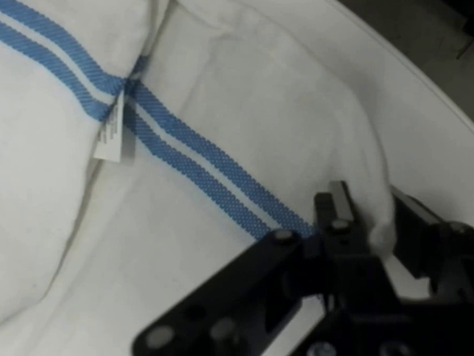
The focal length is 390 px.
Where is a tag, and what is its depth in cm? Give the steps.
Position in the image: (112, 139)
Endpoints: (106, 160), (116, 100)
Size in the image = √((116 - 106)² + (160 - 100)²) = 61 px
True size ≈ 3.2 cm
Depth = focal length · true size / size in the image = 390 · 3.2 / 61 = 20.5 cm
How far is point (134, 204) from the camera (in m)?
0.208
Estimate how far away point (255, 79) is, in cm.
17.3
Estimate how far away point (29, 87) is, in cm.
20.7
